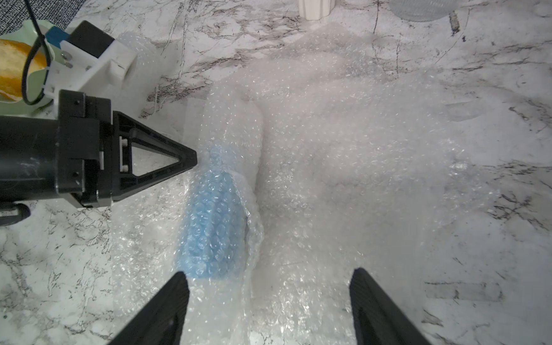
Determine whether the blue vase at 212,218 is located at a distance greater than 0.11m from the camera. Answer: Yes
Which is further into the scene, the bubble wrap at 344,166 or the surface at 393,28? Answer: Checking the bubble wrap at 344,166 against the surface at 393,28, the farther from the camera turns out to be the surface at 393,28.
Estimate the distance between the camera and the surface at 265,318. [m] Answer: From where the picture was taken, the surface at 265,318 is about 0.221m away.
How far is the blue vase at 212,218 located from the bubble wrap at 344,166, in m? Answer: Taking depth into account, the blue vase at 212,218 and the bubble wrap at 344,166 are 0.163m apart.
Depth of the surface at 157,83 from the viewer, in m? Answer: From where the picture was taken, the surface at 157,83 is about 0.377m away.
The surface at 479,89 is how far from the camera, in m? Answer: The surface at 479,89 lies at roughly 0.270m from the camera.
